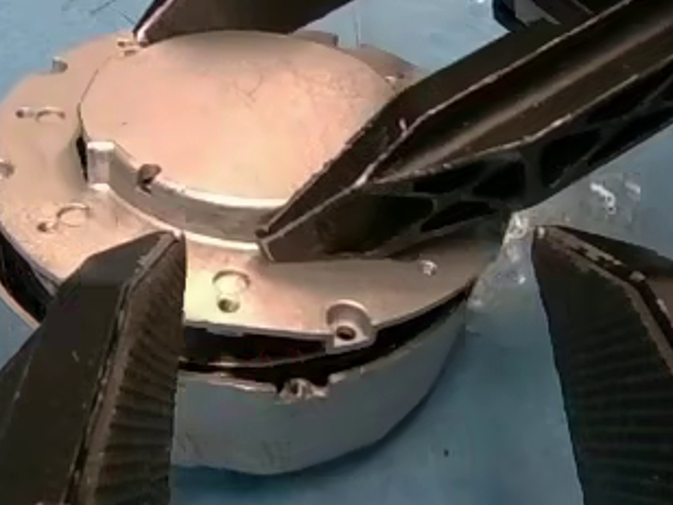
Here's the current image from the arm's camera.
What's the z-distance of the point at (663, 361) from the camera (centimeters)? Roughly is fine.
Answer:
~7 centimeters
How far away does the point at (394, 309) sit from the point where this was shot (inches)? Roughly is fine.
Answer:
~5 inches
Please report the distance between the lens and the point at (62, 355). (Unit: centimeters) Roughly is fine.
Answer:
~8 centimeters
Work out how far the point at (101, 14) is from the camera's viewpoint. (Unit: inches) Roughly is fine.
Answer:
~10 inches
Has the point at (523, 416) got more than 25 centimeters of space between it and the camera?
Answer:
Nope
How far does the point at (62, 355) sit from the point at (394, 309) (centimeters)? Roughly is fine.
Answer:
~6 centimeters
